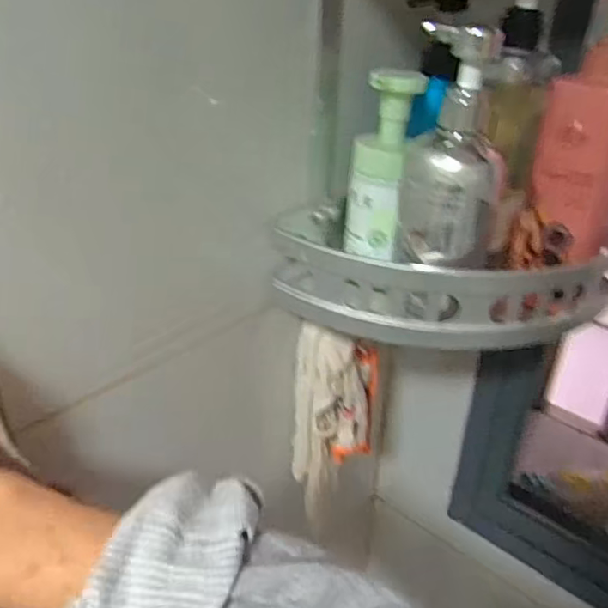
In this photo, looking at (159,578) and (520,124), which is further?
(520,124)

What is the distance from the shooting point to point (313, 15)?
40.4 cm

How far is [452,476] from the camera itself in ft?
2.34

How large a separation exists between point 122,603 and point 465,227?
0.29 meters

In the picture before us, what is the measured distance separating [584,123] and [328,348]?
27.1 centimetres

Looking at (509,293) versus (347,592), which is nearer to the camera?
(347,592)

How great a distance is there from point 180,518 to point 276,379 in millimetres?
272

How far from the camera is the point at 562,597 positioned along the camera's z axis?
67.7cm

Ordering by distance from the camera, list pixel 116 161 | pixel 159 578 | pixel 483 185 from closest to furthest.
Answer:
pixel 159 578 < pixel 483 185 < pixel 116 161

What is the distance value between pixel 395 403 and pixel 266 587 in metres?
0.49

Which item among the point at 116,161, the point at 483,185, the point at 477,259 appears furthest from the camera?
the point at 116,161

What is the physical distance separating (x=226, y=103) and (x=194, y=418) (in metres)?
0.28

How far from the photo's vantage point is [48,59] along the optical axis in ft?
1.58

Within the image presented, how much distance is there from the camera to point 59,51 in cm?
48.2

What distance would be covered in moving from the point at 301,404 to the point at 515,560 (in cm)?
36.7

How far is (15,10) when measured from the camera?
1.530 feet

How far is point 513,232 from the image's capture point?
455 mm

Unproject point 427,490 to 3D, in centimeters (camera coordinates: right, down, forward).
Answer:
(16.4, 24.7, 75.5)

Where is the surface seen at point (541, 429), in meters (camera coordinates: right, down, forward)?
(0.395, 0.209, 0.932)

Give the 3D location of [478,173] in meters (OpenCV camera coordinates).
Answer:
(0.115, -0.086, 0.368)

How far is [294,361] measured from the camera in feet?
1.78

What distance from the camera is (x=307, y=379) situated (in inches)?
21.21

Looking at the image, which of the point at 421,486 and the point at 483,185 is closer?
the point at 483,185
